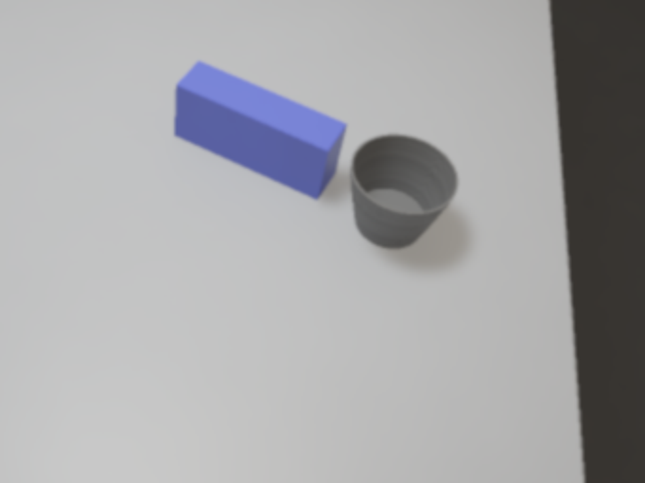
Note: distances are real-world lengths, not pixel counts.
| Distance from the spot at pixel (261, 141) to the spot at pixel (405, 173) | 10.4 centimeters |
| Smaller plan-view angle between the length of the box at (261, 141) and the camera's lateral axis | 25 degrees |
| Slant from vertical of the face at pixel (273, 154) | 0 degrees |
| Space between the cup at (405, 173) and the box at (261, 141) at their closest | 1.5 centimeters |
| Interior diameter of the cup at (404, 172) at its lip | 6.9 centimeters |
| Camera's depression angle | 50 degrees |
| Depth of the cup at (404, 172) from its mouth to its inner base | 4.3 centimeters |
